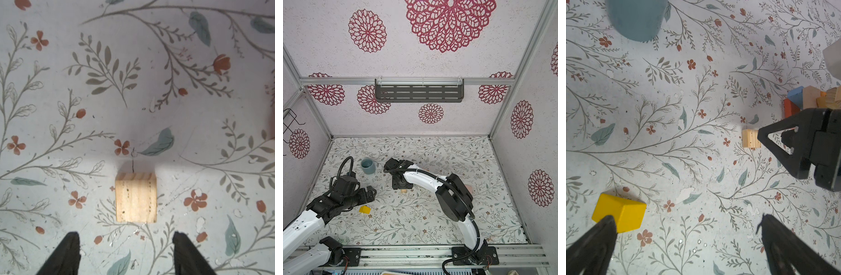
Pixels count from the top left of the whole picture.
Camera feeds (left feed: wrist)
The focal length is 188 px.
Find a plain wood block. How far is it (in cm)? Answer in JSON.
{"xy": [136, 197], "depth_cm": 13.2}
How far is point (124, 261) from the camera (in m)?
0.157
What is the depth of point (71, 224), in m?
0.155
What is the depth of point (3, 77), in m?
0.141
